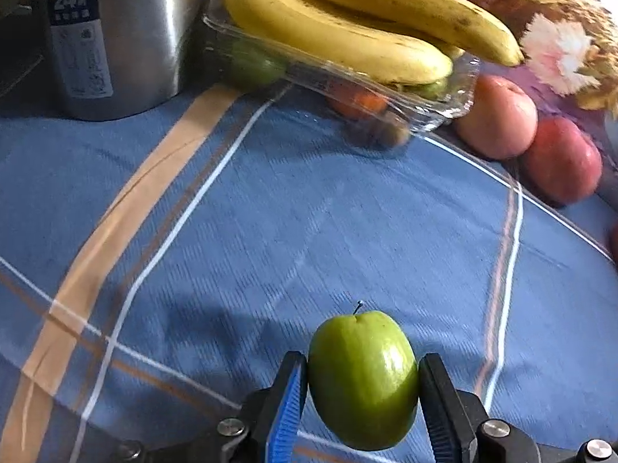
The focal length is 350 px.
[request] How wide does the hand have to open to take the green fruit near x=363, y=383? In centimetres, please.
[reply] Maybe 3.6 centimetres.
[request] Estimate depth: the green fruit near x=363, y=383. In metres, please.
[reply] Estimated at 0.104 metres.
